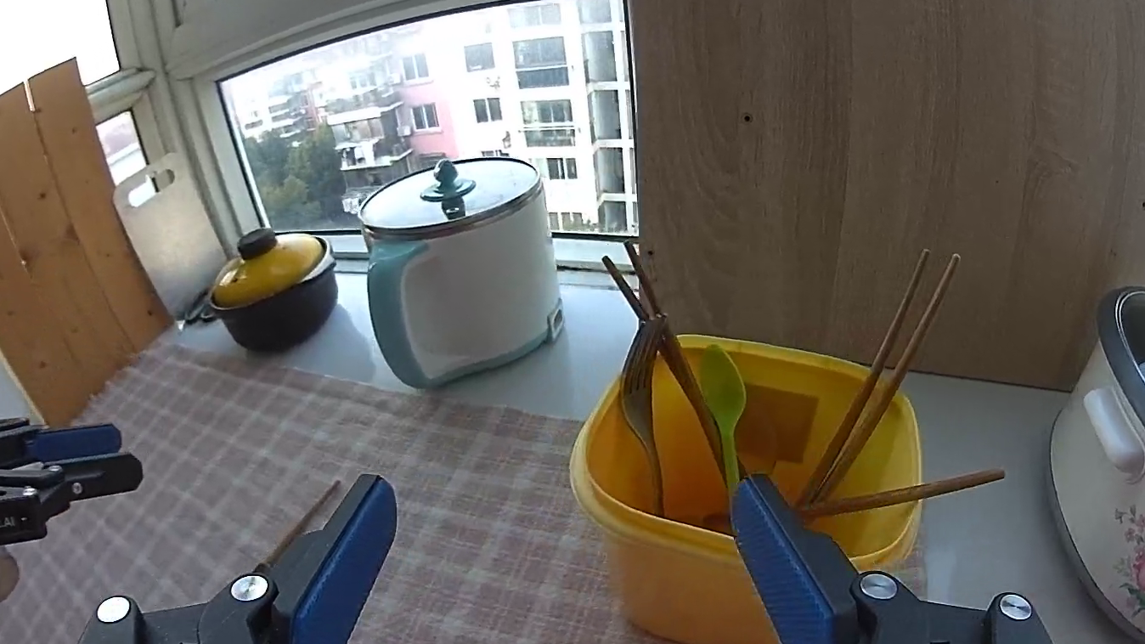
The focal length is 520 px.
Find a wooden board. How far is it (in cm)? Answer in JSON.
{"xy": [864, 80], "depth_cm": 31.5}
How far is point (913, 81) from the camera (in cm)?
29.9
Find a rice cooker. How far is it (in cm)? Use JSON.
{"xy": [463, 295], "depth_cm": 41.9}
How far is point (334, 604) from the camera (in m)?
0.077
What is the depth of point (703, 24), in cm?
34.1
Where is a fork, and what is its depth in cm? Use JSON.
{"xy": [638, 375], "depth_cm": 24.3}
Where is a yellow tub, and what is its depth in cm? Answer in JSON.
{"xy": [680, 579], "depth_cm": 19.4}
